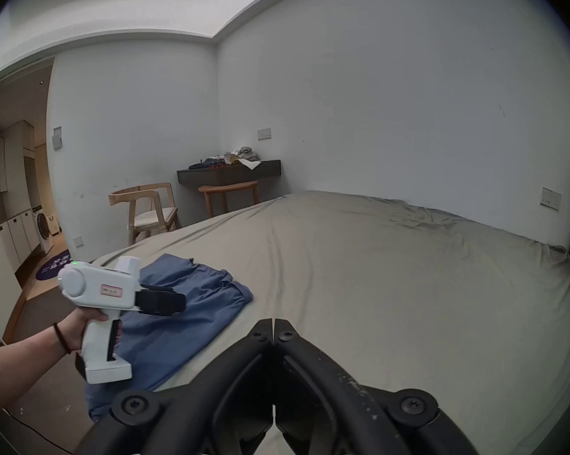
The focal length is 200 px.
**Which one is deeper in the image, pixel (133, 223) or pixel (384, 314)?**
pixel (133, 223)

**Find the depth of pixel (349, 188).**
134 cm

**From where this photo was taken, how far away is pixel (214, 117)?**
206 cm

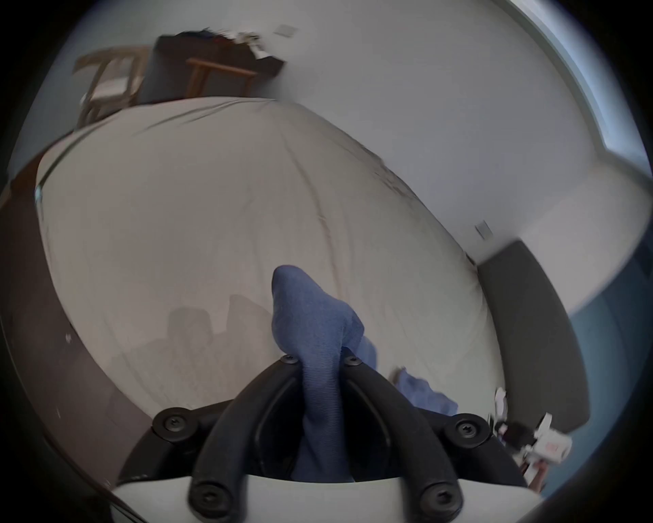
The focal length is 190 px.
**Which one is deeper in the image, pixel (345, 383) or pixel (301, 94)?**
pixel (301, 94)

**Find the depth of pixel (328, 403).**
7 cm

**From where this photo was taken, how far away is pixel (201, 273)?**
23 cm

